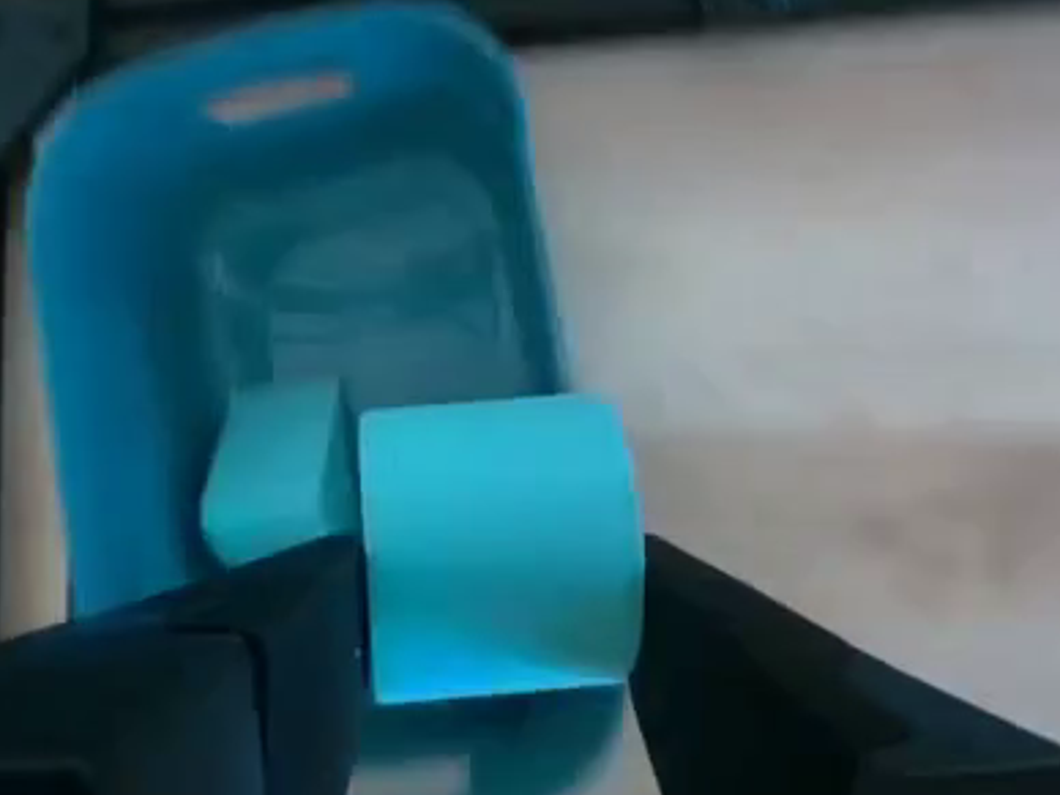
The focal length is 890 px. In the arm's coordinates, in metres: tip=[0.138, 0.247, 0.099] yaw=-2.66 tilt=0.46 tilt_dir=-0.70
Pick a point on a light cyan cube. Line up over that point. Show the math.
Light cyan cube: pixel (504, 539)
Where the gripper would land: (493, 578)
Offset right in the image ≈ 0.003 m
Offset up in the image ≈ 0.005 m
Image right, in the arm's axes = (cos(yaw), sin(yaw)) = (cos(-2.66), sin(-2.66)) = (-0.886, -0.463)
Image up, in the arm's axes = (-sin(yaw), cos(yaw)) = (0.463, -0.886)
Move = offset right × image right + offset up × image up = 0.003 × (-0.886, -0.463) + 0.005 × (0.463, -0.886) = (0.000, -0.006) m
Target = tip + move = (0.138, 0.247) + (0.000, -0.006) = (0.138, 0.241) m
Distance to move = √(0.000² + (-0.006)²) = 0.006 m
Lined up to begin with (within 0.02 m)? 0.006 < 0.02, so yes
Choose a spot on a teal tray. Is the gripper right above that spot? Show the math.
Teal tray: pixel (77, 225)
Where the gripper would land: (493, 578)
Offset right in the image ≈ -0.100 m
Offset up in the image ≈ 0.070 m
Image right, in the arm's axes = (cos(yaw), sin(yaw)) = (cos(-2.66), sin(-2.66)) = (-0.886, -0.463)
Image up, in the arm's axes = (-sin(yaw), cos(yaw)) = (0.463, -0.886)
Move = offset right × image right + offset up × image up = -0.100 × (-0.886, -0.463) + 0.070 × (0.463, -0.886) = (0.121, -0.016) m
Target = tip + move = (0.138, 0.247) + (0.121, -0.016) = (0.259, 0.231) m
Distance to move = √(0.121² + (-0.016)²) = 0.122 m
Lined up (within 0.02 m)? 0.122 ≥ 0.02, so no
